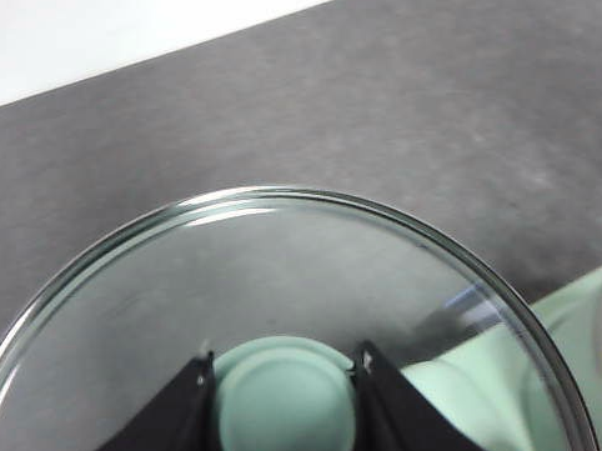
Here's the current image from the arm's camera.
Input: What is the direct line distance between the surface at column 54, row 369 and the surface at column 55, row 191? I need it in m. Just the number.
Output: 0.339
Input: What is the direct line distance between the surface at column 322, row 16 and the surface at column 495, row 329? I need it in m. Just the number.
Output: 0.493
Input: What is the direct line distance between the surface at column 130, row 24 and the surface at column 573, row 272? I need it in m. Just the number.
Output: 0.417
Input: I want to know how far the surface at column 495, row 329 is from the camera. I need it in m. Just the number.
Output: 0.158
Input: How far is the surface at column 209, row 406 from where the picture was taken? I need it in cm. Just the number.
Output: 10.6
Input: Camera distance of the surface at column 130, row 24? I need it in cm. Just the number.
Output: 49.0
